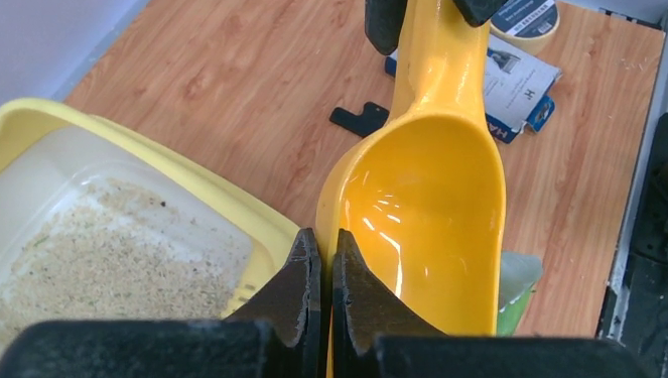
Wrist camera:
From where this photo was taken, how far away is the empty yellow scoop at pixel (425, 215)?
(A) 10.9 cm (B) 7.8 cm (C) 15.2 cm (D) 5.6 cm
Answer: C
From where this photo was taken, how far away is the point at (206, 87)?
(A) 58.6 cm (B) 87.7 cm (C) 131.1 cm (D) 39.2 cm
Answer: A
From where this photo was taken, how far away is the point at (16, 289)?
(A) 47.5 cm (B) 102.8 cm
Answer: A
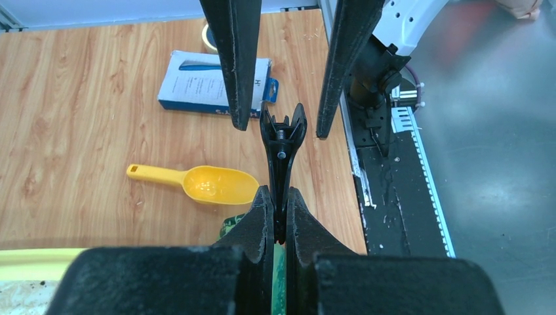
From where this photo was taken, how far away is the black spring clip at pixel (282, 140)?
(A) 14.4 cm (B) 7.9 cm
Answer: A
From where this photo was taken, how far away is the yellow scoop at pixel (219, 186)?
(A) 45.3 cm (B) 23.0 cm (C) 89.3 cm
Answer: A
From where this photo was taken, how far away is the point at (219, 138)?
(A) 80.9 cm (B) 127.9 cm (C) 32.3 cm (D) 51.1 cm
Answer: D
